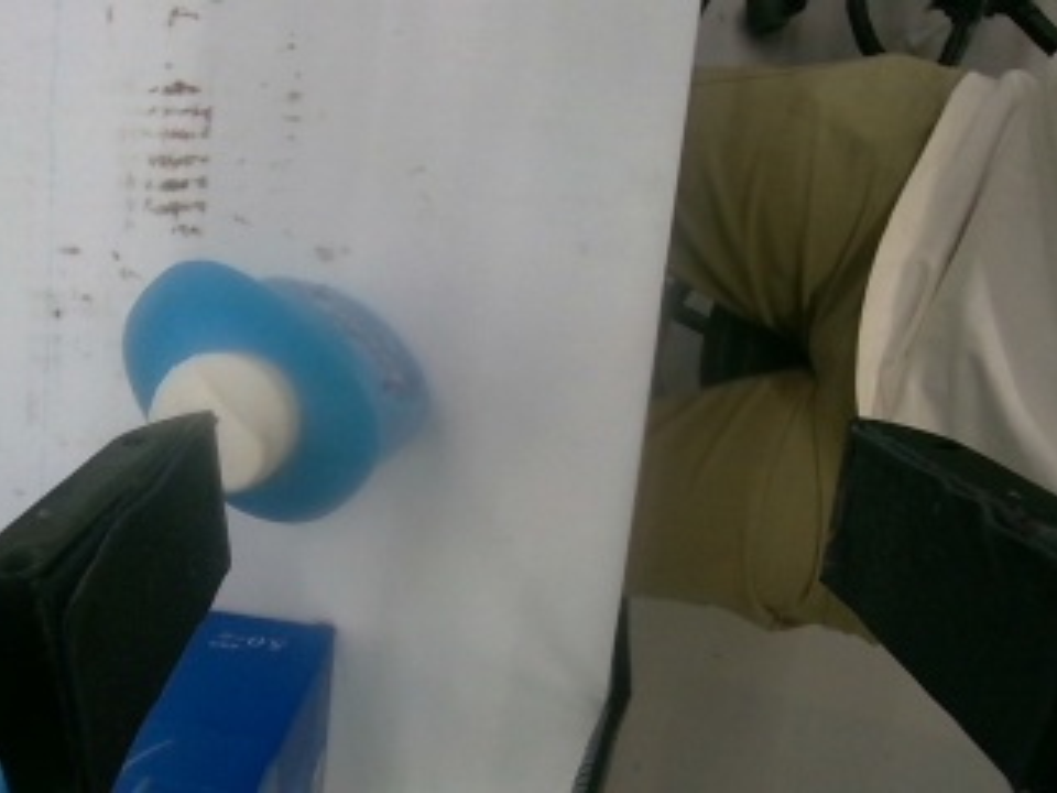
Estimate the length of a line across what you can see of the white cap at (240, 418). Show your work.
Actual size ≈ 3.2 cm
Edge pixels: (182, 363), (282, 459)
Apparent size = √((282 - 182)² + (459 - 363)²) = 139 px
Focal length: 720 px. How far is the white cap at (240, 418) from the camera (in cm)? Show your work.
Depth = focal length × actual size / apparent size = 720 × 3.2 / 139 = 16.6 cm
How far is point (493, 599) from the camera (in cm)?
36.1
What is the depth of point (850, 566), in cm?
9.4
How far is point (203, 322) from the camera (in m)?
0.18
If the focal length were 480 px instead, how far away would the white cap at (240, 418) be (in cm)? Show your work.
Depth = focal length × actual size / apparent size = 480 × 3.2 / 139 = 11.1 cm
